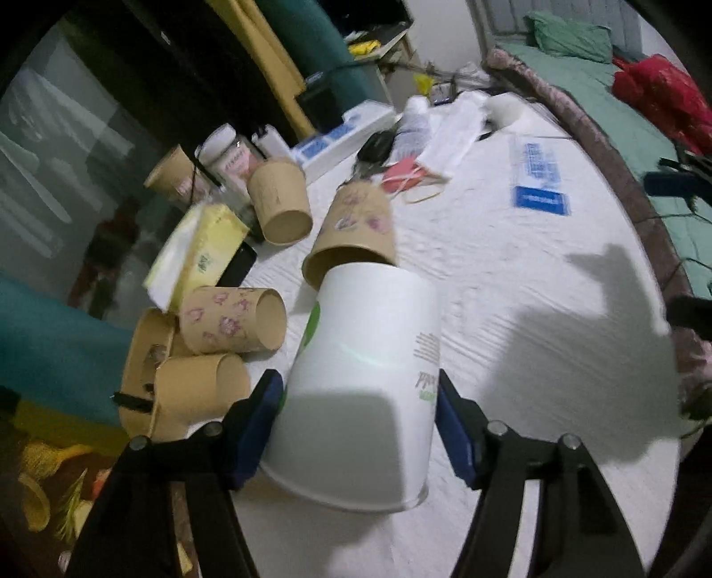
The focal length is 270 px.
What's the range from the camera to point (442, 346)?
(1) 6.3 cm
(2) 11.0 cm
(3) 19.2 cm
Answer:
(3) 19.2 cm
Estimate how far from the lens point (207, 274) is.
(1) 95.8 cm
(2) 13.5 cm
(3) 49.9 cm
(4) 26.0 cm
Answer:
(4) 26.0 cm
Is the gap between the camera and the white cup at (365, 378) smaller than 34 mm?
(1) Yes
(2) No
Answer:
(2) No
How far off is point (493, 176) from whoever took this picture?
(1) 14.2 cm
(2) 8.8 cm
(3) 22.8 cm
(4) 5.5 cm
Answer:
(3) 22.8 cm
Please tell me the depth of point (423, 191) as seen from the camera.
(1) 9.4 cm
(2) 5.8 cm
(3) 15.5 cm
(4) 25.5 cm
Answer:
(4) 25.5 cm
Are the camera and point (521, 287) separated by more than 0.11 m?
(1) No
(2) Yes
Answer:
(2) Yes
